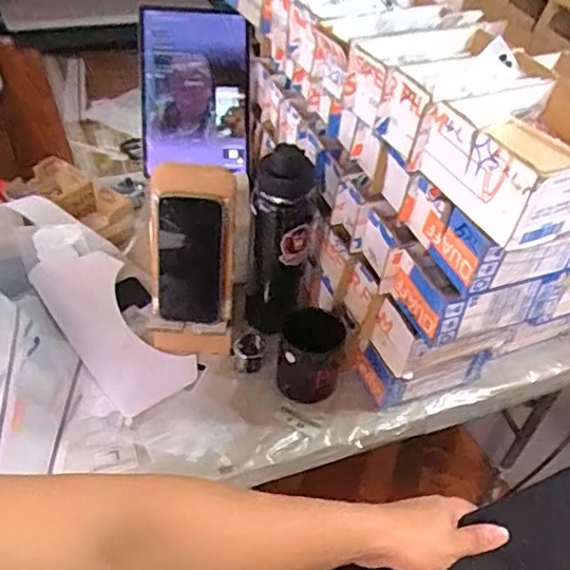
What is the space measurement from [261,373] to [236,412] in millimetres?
60

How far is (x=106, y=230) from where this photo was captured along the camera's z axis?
0.961m

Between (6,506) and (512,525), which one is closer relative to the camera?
(6,506)

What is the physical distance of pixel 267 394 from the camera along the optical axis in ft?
2.533

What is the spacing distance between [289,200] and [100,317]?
0.335 m

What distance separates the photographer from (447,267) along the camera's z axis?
0.638 m

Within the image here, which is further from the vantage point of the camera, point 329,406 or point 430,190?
point 329,406

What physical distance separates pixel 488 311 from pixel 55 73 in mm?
1397

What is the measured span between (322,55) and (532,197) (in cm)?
30.9

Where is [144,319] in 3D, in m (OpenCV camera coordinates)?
(-0.197, 0.049, 0.860)

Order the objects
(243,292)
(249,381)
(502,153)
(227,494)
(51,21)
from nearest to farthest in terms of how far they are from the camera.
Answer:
(227,494) → (502,153) → (249,381) → (243,292) → (51,21)

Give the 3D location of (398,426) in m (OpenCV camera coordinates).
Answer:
(0.147, 0.184, 0.778)

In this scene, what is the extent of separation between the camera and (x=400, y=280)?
0.682 m

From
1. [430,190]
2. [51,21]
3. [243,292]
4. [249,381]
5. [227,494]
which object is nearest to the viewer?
[227,494]

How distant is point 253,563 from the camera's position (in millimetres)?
400

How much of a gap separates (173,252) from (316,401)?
0.894ft

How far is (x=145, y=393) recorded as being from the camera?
81.1cm

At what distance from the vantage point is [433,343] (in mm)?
646

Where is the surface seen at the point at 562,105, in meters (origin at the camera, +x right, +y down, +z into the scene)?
(0.274, -0.178, 0.604)

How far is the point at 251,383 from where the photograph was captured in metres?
0.786

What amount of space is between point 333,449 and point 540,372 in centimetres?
33.5

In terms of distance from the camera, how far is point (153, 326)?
0.824m

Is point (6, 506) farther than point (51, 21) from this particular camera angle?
No
